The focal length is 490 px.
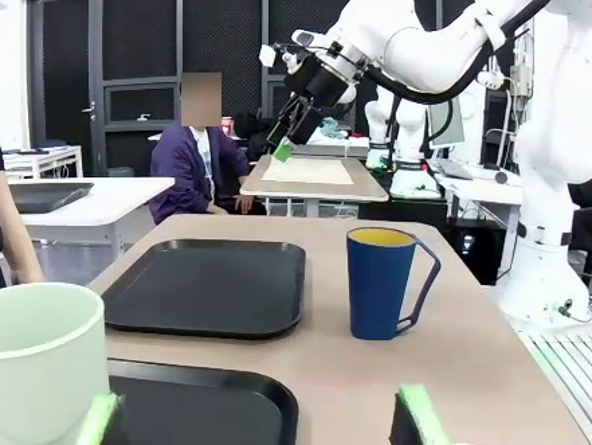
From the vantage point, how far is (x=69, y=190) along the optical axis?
129.3cm

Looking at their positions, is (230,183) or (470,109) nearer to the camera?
(230,183)

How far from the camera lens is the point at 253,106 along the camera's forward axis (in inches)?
184.45

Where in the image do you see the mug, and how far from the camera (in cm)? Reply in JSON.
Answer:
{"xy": [383, 284], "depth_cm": 51.5}

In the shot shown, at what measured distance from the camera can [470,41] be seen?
26.79 inches

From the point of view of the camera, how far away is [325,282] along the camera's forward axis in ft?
2.319

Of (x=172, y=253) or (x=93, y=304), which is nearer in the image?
(x=93, y=304)

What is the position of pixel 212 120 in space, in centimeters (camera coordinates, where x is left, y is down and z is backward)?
(41.4, -52.0, -240.4)

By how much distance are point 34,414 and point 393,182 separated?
191.5 centimetres

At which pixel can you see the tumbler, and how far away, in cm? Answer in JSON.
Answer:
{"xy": [32, 389], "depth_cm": 18.6}

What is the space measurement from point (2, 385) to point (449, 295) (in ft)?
2.015

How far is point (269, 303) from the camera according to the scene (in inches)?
24.42

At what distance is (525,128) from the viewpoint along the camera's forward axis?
0.859 meters

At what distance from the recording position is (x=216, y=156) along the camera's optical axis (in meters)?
2.565

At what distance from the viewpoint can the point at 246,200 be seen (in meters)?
2.327

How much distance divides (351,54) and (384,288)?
0.396 meters

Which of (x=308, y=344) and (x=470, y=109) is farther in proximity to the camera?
(x=470, y=109)

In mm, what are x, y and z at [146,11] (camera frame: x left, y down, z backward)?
(1441, -2137, -4408)

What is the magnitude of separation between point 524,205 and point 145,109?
441.4 cm
